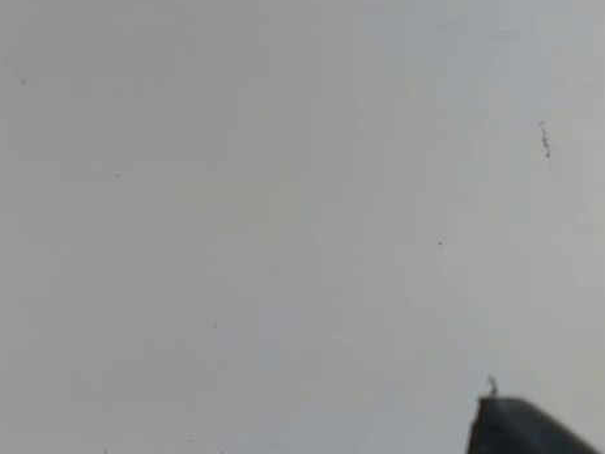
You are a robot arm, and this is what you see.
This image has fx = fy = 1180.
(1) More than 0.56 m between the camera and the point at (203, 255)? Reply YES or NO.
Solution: NO.
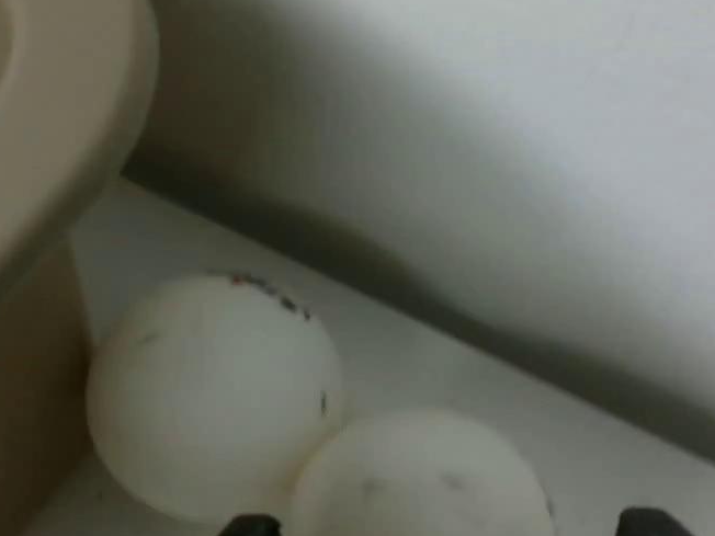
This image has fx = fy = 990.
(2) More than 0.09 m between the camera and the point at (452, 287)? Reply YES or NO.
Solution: YES.
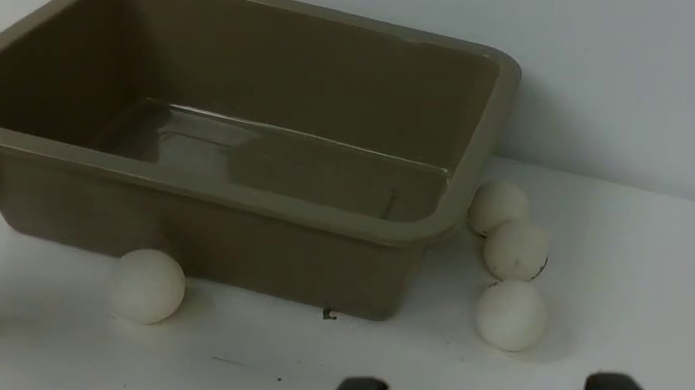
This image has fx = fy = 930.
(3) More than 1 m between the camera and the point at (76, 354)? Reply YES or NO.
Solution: NO.
